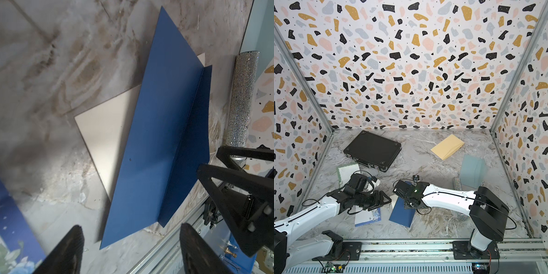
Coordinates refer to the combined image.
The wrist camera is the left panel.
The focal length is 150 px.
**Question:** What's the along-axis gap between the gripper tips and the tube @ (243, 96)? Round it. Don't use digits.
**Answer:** twenty-seven centimetres

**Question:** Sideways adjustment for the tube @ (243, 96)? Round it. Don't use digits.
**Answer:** right twenty-four centimetres

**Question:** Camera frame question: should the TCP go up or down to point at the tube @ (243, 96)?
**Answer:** up

